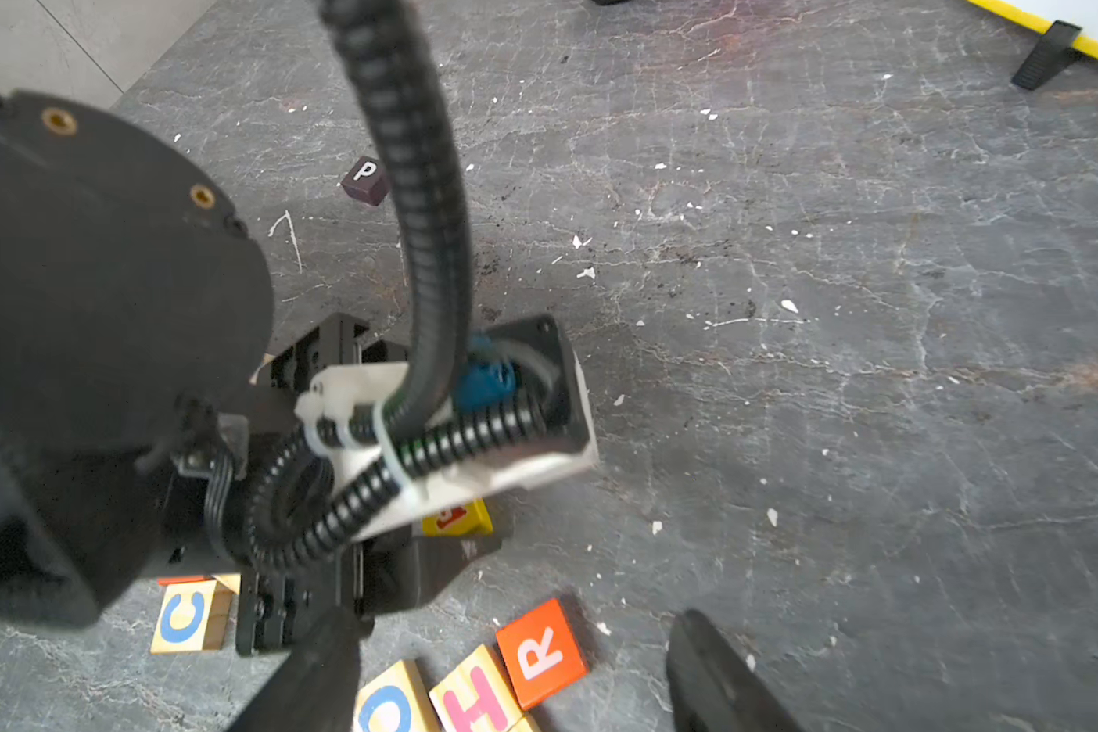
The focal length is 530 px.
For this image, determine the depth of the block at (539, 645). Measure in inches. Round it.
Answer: 9 in
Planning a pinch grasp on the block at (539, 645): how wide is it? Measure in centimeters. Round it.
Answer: 3 cm
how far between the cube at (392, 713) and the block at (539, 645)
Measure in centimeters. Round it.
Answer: 7 cm
